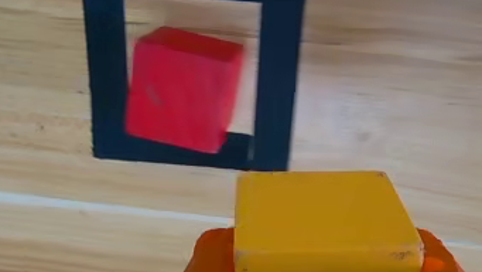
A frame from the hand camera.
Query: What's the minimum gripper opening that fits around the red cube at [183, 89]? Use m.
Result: 0.043 metres
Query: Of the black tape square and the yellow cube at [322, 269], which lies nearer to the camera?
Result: the yellow cube
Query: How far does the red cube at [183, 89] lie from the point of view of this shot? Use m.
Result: 0.225 metres
